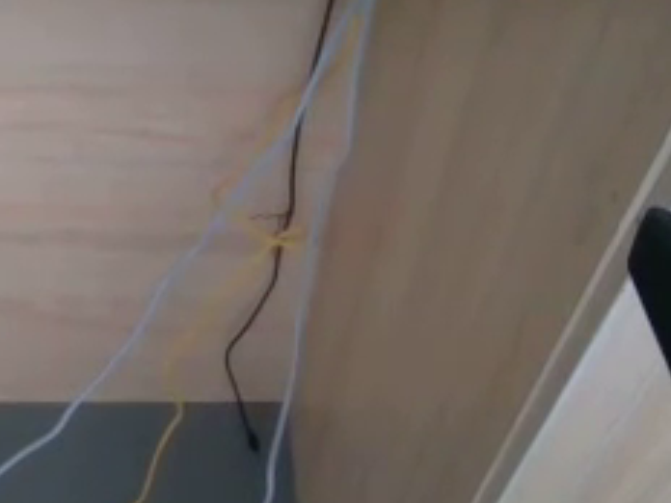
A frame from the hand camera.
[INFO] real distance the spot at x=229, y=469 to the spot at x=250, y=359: 14 centimetres.
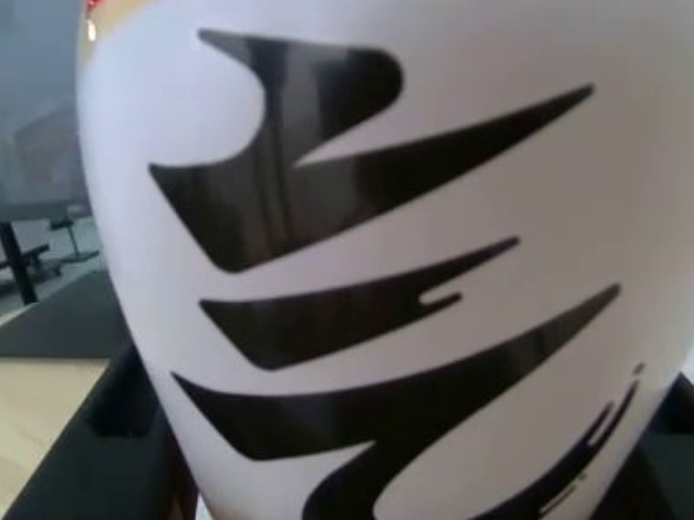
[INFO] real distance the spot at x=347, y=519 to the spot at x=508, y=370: 3 centimetres.
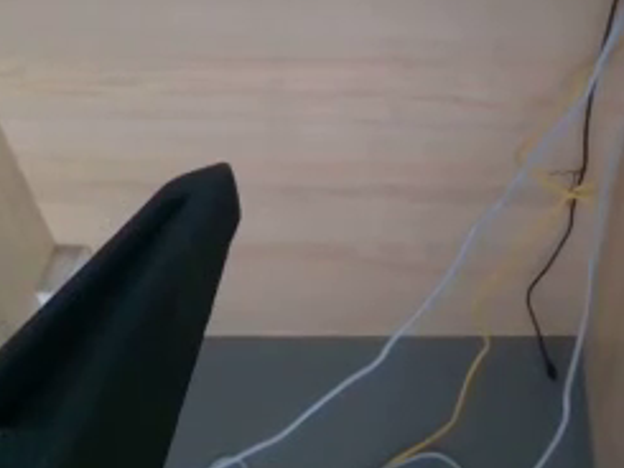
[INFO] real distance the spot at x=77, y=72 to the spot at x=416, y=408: 60 centimetres.
